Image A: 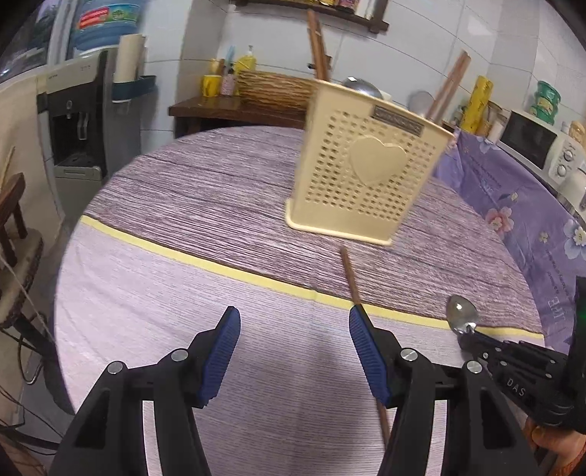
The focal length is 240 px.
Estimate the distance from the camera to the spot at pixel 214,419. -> 0.103 m.
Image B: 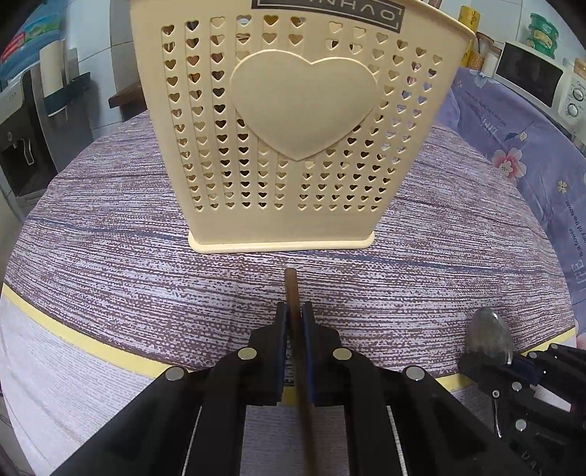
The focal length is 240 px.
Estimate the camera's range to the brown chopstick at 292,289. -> 0.137 m.
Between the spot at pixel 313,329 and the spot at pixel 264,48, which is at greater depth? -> The spot at pixel 313,329.
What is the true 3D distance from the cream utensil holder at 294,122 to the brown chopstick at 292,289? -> 0.092 m.
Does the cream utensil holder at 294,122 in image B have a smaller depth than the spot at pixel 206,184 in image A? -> Yes.
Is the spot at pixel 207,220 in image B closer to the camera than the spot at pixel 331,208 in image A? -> Yes.
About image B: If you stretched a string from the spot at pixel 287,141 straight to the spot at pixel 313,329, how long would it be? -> 0.080 m.
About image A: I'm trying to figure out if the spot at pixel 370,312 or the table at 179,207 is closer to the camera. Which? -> The spot at pixel 370,312.
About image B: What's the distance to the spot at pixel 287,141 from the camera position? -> 0.095 m.
